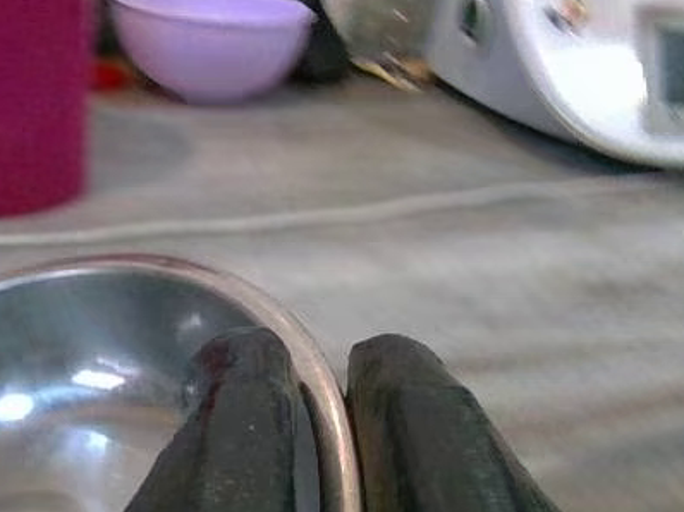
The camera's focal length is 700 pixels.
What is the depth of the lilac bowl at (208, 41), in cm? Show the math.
Real size: about 12.5 cm
Opposite edges: (121, 41), (306, 41)
Apparent size = 306 - 121 = 185 px
Depth = focal length * real size / apparent size = 700 * 12.5 / 185 = 47.3 cm
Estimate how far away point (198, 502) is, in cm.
6.4
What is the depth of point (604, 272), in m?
0.327
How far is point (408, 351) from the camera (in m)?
0.093
